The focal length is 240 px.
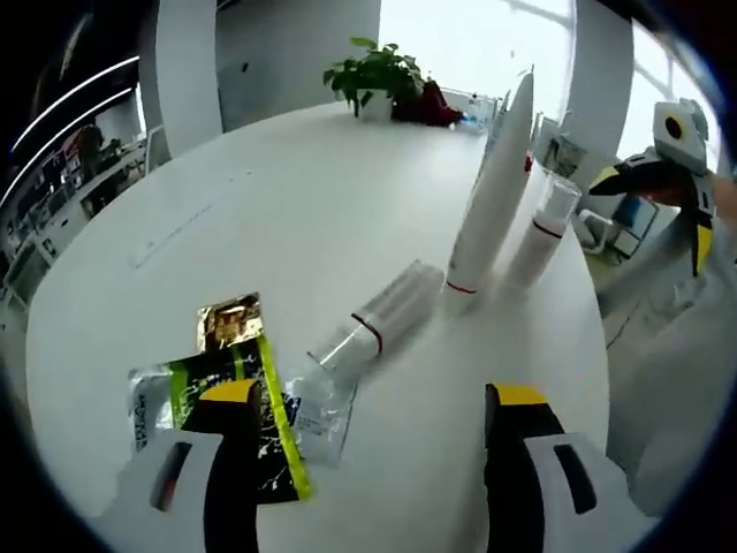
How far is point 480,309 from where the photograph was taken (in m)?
0.203

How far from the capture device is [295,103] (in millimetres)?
2136

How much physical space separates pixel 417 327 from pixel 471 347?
47 millimetres

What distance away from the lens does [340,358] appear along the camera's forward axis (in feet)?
0.479

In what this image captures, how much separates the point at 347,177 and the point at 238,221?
186mm

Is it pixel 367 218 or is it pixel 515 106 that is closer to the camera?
pixel 515 106

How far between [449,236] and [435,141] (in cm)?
47.1

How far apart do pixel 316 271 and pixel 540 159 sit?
7.718ft

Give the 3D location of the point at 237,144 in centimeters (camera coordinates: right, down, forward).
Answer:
(-41.9, -40.6, 58.7)

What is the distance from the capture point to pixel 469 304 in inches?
8.08

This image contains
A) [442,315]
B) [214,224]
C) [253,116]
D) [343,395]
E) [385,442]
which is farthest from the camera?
[253,116]

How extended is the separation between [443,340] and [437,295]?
0.129 ft

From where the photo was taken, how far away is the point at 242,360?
154 millimetres

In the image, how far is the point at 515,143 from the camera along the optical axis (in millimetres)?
90

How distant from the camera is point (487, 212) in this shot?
125mm

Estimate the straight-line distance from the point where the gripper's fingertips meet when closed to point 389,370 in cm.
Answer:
4.5

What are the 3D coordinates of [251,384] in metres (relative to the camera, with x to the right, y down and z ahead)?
(-0.054, 0.048, 0.091)

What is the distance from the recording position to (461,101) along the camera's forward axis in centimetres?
168.9

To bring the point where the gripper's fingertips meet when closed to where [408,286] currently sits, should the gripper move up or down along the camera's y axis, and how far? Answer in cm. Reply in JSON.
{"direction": "up", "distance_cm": 4.3}

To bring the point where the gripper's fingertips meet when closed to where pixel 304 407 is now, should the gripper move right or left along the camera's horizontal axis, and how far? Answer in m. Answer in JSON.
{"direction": "left", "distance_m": 0.043}

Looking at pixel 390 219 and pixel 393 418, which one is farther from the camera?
pixel 390 219

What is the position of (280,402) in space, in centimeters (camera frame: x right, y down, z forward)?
(-6.2, 8.4, 13.8)

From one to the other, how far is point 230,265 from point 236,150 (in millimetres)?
514

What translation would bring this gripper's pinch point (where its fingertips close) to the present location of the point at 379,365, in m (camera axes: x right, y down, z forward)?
(0.007, 0.013, 0.041)

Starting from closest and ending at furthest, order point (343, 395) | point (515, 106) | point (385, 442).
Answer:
point (515, 106) → point (385, 442) → point (343, 395)

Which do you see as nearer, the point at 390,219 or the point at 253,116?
the point at 390,219

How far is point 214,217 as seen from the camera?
294mm
